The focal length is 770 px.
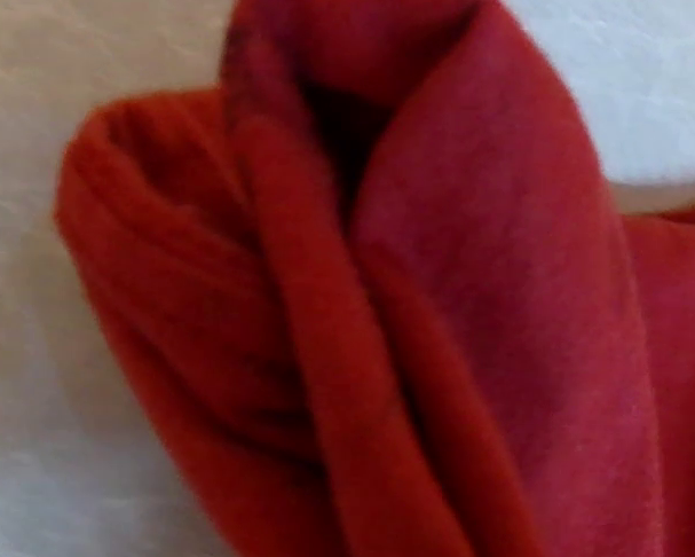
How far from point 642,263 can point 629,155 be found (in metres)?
0.043

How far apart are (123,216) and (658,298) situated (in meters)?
0.138

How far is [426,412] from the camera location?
0.263 ft

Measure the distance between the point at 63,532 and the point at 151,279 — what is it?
2.70 inches

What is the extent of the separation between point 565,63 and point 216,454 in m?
0.155

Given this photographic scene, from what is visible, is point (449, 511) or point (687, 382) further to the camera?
point (687, 382)

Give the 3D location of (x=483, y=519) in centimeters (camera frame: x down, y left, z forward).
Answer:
(2.4, -1.3, 7.4)

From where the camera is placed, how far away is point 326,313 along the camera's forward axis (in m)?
0.082

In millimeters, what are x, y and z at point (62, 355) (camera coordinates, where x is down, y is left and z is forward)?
(14, 55, 137)

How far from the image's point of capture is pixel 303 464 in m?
0.088

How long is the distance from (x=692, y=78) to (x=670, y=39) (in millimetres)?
16

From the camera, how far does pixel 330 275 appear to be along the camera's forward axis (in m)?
0.084

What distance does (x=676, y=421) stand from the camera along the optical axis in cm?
18.7

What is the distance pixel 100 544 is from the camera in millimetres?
138

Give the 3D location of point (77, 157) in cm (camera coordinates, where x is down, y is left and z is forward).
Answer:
(-1.8, 4.2, 11.1)

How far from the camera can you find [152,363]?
9.8 cm

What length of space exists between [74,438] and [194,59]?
78 millimetres

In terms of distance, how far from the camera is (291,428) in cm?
8.9

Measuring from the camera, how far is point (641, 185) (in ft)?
0.697
